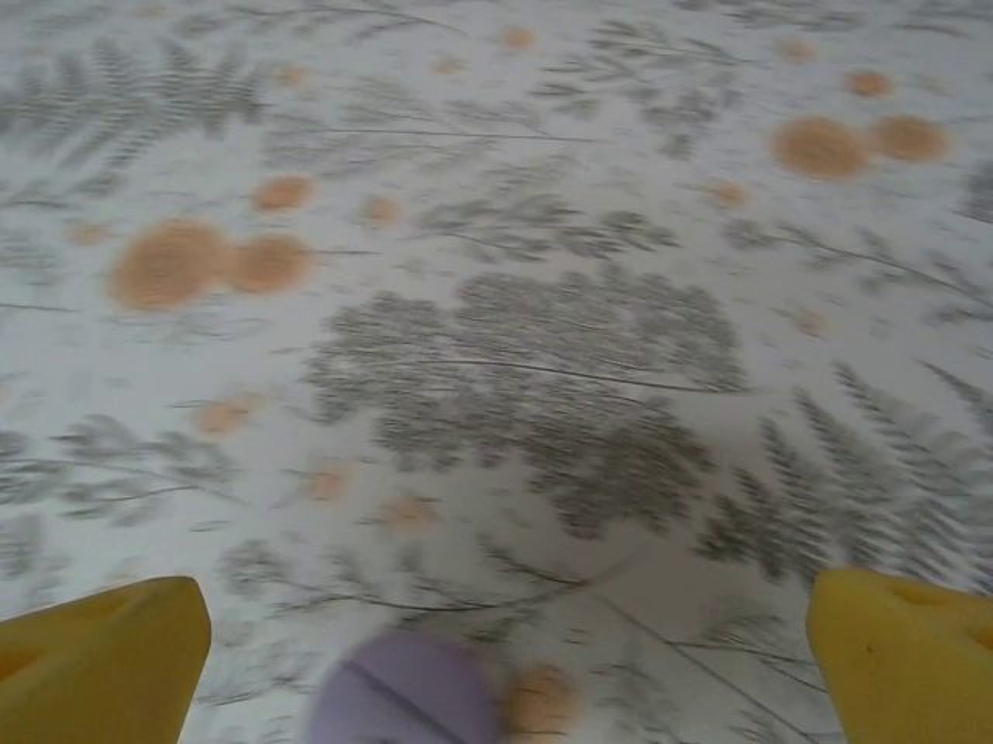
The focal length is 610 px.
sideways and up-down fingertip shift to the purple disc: Left by 2.5 cm, down by 6.5 cm
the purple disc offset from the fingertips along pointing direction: 3.4 cm
